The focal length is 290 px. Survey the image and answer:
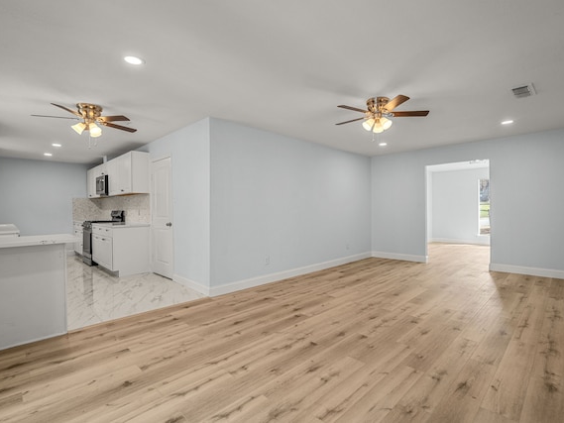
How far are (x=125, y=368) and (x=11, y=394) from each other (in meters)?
0.67

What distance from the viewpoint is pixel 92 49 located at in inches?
95.1

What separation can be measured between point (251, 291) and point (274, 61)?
10.1 ft

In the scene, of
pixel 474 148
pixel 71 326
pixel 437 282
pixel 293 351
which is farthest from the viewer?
pixel 474 148

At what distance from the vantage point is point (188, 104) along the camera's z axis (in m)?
3.68

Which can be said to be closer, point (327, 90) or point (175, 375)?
point (175, 375)

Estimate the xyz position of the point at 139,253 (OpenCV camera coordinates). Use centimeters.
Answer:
(-266, 78, 554)

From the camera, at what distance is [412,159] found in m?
6.67

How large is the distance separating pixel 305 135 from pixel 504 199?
12.9 ft

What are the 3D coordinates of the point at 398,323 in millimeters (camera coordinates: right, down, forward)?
(1255, 1198, 3101)

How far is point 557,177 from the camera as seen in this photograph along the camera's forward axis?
4.90m

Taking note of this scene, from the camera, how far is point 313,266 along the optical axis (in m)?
5.69

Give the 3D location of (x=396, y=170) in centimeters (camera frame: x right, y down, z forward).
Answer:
(276, -97, 693)

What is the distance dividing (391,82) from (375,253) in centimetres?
507

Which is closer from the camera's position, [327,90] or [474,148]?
[327,90]

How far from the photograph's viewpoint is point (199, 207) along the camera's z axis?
4.32 m

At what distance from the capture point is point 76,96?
11.1 feet

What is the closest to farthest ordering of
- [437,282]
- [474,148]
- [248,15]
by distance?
[248,15], [437,282], [474,148]

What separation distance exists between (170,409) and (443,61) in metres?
3.42

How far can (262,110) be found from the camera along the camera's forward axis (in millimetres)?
3887

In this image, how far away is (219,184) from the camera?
426 cm

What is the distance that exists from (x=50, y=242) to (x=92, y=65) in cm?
168
